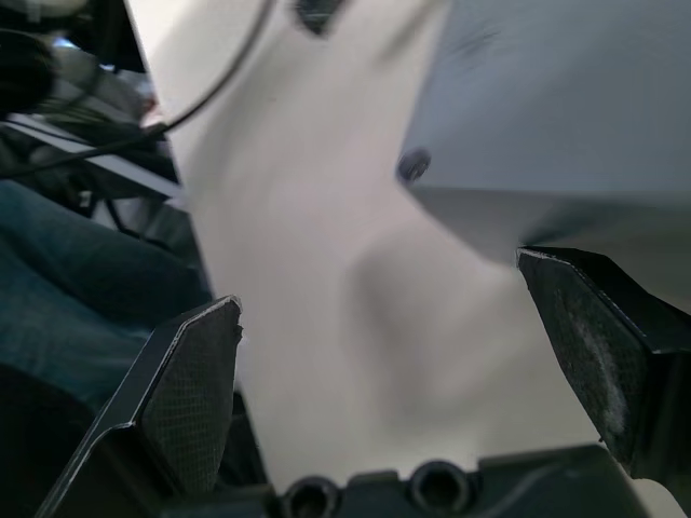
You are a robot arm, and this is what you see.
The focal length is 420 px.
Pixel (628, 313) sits 6.5cm from the camera.
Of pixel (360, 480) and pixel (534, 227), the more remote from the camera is pixel (534, 227).
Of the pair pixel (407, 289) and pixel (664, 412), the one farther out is pixel (407, 289).
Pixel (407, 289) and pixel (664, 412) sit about 8.8cm from each other.
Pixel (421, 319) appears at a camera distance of 13.8cm.
